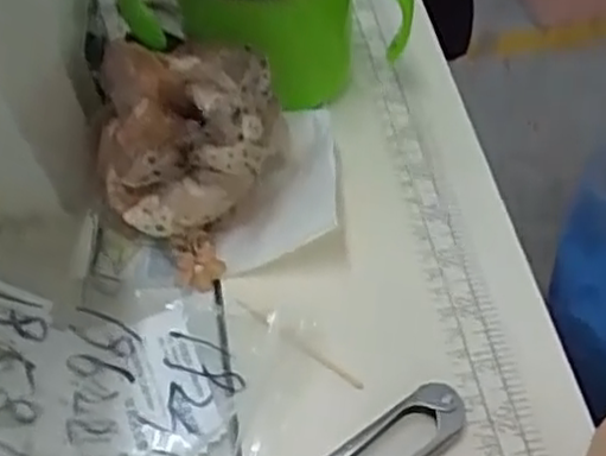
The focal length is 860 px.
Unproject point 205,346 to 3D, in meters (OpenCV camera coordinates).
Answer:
(-0.035, 0.044, 0.321)

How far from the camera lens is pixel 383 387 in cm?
30.5

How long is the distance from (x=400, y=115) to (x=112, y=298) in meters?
0.157

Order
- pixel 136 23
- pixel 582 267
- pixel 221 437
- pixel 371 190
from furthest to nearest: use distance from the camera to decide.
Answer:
pixel 582 267
pixel 136 23
pixel 371 190
pixel 221 437

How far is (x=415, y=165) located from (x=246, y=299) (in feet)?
0.346

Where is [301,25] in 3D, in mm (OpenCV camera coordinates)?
(1, -88, 392)

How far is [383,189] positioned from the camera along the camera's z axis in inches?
14.63

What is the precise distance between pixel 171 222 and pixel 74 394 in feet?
0.240

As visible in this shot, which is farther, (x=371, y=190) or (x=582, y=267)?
(x=582, y=267)

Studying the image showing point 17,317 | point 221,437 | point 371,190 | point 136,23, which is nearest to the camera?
point 221,437

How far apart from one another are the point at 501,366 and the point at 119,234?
6.39 inches

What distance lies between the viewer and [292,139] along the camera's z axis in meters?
0.385

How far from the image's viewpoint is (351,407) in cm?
30.3

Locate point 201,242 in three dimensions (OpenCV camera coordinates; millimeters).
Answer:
(-39, 6, 345)

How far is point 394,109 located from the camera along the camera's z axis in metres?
0.412

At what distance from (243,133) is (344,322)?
0.079 meters

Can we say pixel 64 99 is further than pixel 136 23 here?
No

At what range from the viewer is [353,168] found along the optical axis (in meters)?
0.377

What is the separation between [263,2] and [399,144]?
8.5 cm

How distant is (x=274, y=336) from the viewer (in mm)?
321

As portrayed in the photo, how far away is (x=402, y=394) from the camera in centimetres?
30.2

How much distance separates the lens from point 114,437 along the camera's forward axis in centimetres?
29.9

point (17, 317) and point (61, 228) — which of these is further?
point (61, 228)
